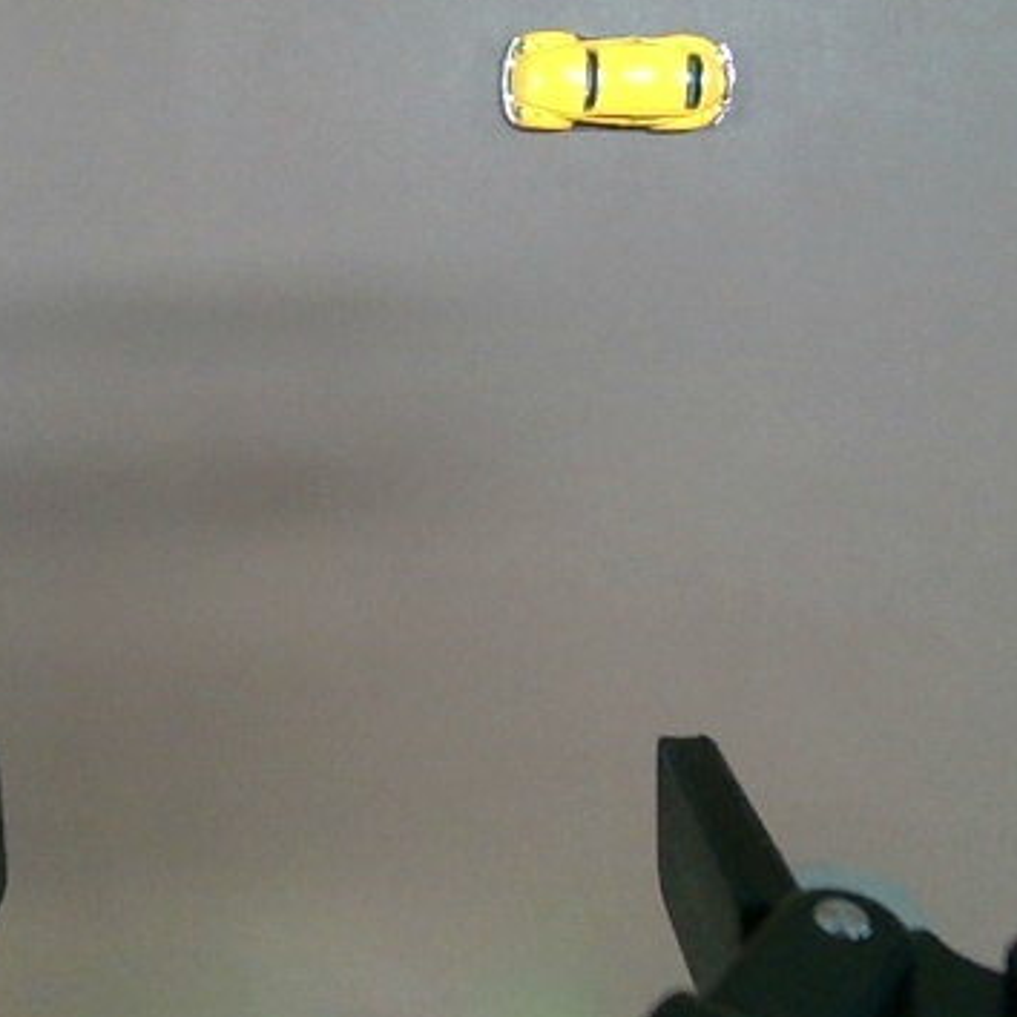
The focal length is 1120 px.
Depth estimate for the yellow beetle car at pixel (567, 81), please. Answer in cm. About 52.7 centimetres.
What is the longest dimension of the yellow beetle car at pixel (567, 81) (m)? It comes to about 0.113 metres.
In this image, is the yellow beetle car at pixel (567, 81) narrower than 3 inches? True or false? true
